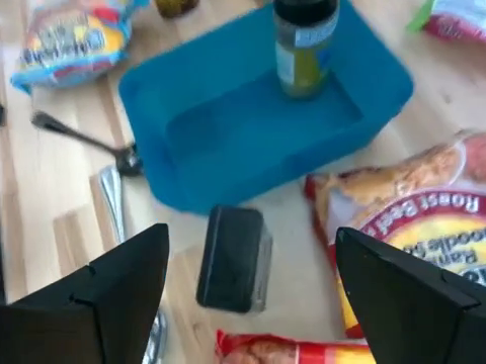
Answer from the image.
The dark-lidded jar labelled SPICES at (305, 16): lateral and vertical shift needed to align the TCP in cm? Digits only. Positive means right and up.
Answer:
(4.3, 8.2)
How much reach is still needed along the approach axis to get level with the dark-lidded jar labelled SPICES at (305, 16) in cm? Digits only.
Answer:
14.2
For this image, determine the depth of the beef ramen pack at (437, 203). I need it in cm. Digits only.
Answer:
20.0
is the gripper right of the beef ramen pack at (437, 203)
Answer:
no
